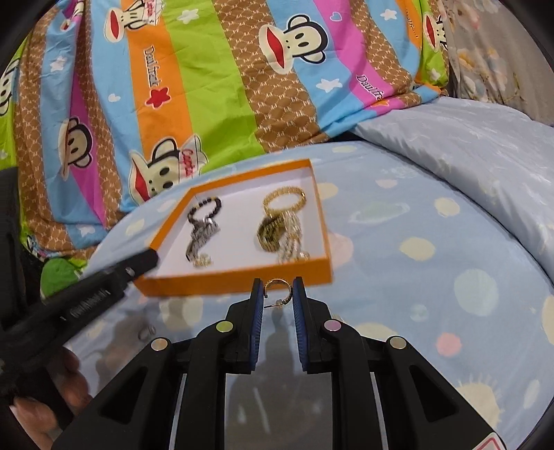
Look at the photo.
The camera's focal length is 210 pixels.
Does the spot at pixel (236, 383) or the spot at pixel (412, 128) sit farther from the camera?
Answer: The spot at pixel (412, 128)
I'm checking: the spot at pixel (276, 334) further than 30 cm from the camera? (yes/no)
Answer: No
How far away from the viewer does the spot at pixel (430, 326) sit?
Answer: About 11.0 cm
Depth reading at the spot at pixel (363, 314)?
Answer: About 13.7 cm
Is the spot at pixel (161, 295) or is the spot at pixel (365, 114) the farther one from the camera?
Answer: The spot at pixel (365, 114)
